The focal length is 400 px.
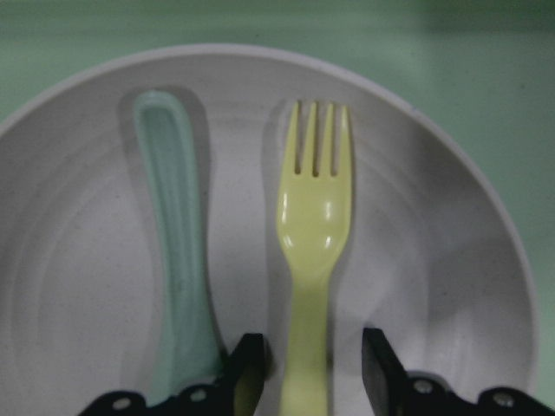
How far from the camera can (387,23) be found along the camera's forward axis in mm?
135

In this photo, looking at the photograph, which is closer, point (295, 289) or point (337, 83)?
point (337, 83)

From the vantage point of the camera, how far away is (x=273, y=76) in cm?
12.1

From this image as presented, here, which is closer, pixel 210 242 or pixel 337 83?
pixel 337 83

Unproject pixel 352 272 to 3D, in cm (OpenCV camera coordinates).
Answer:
(2.7, 2.3, 14.6)

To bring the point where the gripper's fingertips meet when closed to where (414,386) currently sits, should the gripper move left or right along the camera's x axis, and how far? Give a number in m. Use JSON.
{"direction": "right", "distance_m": 0.026}

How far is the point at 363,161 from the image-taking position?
0.450 feet

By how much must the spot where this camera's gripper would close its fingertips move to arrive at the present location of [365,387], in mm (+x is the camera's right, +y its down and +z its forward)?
(22, 13, -1)

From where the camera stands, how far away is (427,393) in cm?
10.8

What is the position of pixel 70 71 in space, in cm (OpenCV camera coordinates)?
(-7.0, -4.6, 13.4)

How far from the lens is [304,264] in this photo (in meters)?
0.138

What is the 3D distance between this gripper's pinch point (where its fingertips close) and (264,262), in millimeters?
45

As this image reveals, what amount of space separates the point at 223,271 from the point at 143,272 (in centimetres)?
2.9

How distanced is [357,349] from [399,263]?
0.120ft

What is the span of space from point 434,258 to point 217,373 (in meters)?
0.089

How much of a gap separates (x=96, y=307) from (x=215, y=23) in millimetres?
108

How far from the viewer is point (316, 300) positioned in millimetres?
141

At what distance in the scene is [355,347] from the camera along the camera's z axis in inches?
5.95

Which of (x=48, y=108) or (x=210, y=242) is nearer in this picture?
(x=48, y=108)

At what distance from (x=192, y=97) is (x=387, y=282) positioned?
0.093m

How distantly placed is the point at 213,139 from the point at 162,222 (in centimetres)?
3.3

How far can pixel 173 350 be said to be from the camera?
14.2cm

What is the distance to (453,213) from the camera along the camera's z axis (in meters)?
0.130

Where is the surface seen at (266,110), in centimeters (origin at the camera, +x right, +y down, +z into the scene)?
(-0.4, -3.3, 13.3)
